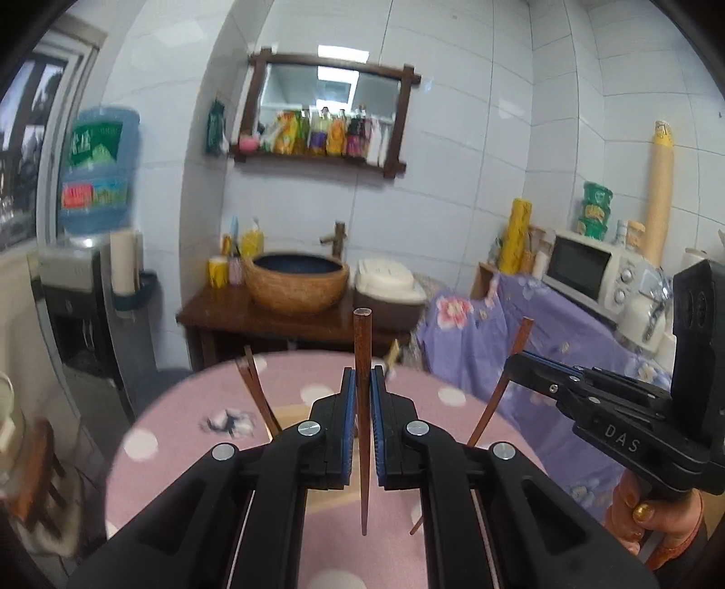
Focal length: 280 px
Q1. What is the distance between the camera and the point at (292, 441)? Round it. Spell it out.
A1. three inches

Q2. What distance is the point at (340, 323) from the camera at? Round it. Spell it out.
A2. thirty-five inches

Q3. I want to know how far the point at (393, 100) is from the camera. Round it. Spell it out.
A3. forty inches

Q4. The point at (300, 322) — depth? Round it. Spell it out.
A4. thirty-four inches

